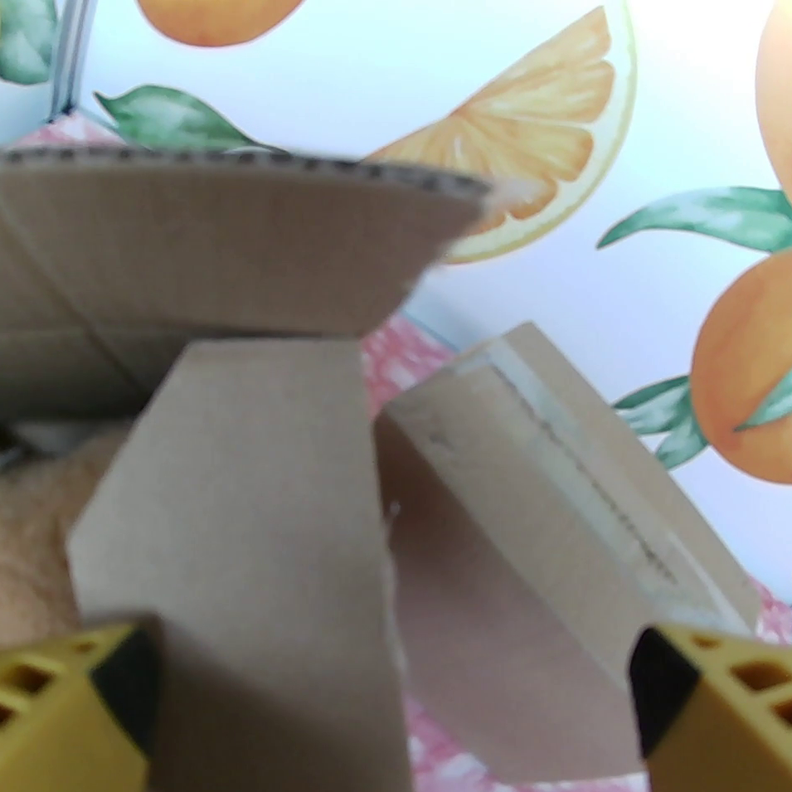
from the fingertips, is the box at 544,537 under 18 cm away Yes
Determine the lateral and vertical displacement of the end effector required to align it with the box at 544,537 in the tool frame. Right: 6.0 cm; down: 6.7 cm
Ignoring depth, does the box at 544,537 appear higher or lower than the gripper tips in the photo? Higher
